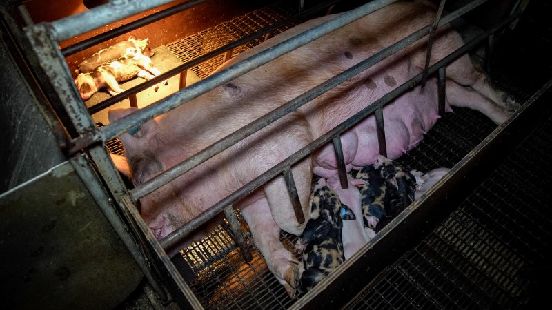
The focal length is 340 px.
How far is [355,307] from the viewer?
7.72ft

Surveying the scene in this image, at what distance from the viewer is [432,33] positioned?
2.07 m

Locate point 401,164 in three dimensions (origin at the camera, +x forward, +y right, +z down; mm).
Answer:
(3021, 1106, 88)

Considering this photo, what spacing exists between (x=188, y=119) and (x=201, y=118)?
93 mm

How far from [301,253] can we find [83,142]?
1.74 m

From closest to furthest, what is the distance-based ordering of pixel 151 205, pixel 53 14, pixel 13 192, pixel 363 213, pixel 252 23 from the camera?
1. pixel 13 192
2. pixel 151 205
3. pixel 363 213
4. pixel 53 14
5. pixel 252 23

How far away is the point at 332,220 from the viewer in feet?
8.18

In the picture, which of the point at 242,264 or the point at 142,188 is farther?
the point at 242,264

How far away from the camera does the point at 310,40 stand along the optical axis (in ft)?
4.64

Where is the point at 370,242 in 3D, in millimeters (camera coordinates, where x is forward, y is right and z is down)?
(1649, 455, 422)

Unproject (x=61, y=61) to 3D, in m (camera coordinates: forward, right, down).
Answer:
(1.02, -0.64, -0.28)

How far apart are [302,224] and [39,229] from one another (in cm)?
159

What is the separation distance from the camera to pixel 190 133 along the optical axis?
90.8 inches

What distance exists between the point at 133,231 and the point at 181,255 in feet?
2.47

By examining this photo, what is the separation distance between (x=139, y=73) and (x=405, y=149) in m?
3.01

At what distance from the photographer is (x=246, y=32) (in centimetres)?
413

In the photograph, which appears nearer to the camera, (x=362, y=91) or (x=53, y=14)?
(x=362, y=91)

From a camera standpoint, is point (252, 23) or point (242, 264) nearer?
point (242, 264)

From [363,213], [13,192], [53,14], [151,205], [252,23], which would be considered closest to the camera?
[13,192]

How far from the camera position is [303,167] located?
2482mm

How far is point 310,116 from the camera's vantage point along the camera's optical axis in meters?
2.59

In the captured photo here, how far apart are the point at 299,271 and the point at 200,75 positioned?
7.86ft

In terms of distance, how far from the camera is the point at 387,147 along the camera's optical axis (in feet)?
9.52
